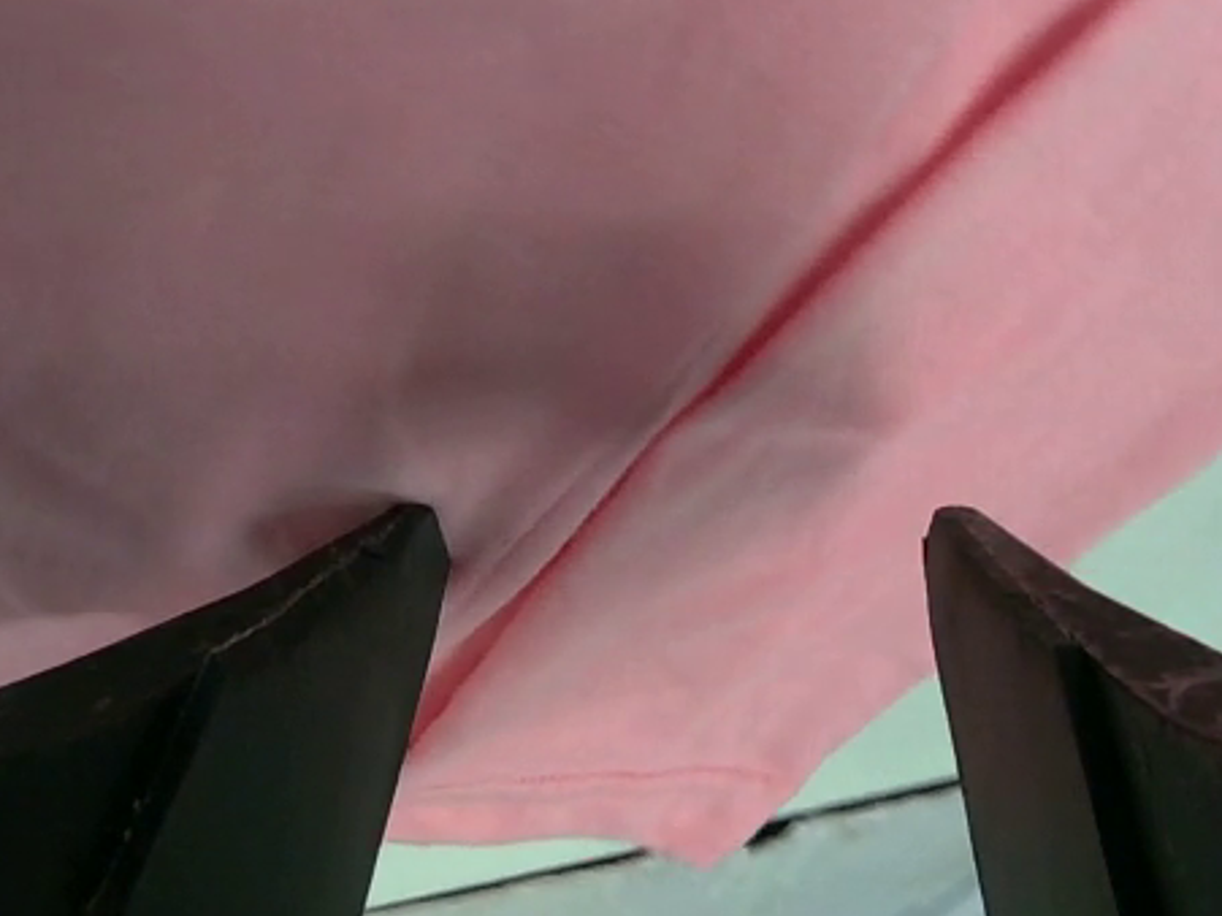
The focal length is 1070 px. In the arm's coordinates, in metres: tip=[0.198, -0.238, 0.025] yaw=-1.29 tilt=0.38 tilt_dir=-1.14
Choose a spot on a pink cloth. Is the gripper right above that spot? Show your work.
Pink cloth: at (670, 163)
Going straight down, the gripper lands at: (656, 481)
Gap right in the image ~ 0.004 m
Gap up in the image ~ 0.056 m
Image right, in the arm's axes = (cos(yaw), sin(yaw)) = (cos(-1.29), sin(-1.29)) = (0.277, -0.961)
Image up, in the arm's axes = (-sin(yaw), cos(yaw)) = (0.961, 0.277)
Move = gap right * image right + gap up * image up = 0.004 * (0.277, -0.961) + 0.056 * (0.961, 0.277) = (0.055, 0.012) m
New position = tip + move = (0.198, -0.238) + (0.055, 0.012) = (0.253, -0.226) m
Distance to move = sqrt(0.055**2 + 0.012**2) = 0.056 m
Lined up (within 0.02 m)? 0.056 >= 0.02, so no
